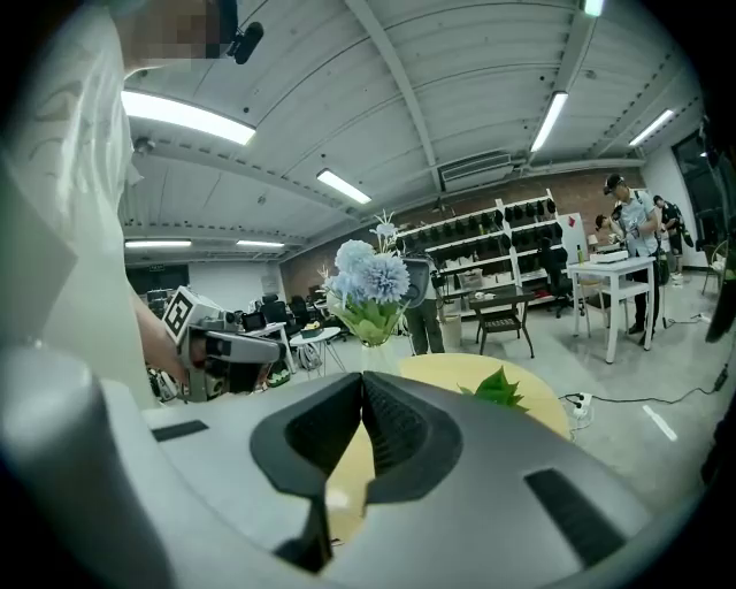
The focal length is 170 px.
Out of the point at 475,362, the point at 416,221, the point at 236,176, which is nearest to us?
the point at 475,362

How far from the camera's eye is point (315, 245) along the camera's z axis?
484.9 cm

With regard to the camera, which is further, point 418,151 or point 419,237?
point 419,237

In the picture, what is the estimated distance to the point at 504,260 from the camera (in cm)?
251.4

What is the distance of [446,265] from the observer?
292.7cm

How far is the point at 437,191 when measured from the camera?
327.6 centimetres

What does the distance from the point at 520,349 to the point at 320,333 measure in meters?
2.15

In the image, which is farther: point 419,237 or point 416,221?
point 416,221

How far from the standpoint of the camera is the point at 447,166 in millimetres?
2436

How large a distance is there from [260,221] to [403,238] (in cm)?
306.1

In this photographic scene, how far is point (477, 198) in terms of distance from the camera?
292.2 cm

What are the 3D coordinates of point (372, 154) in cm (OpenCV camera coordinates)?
(10.0, -197.9, 218.5)

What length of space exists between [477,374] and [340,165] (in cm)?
291.7

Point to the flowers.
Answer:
(370,281)

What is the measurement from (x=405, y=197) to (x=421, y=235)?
126.3cm

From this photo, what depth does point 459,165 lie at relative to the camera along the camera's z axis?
2.32 metres

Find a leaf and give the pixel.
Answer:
(496, 388)

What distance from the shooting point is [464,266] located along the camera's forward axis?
276.6cm

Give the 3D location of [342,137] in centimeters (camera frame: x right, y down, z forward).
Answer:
(-28.7, -188.8, 174.8)
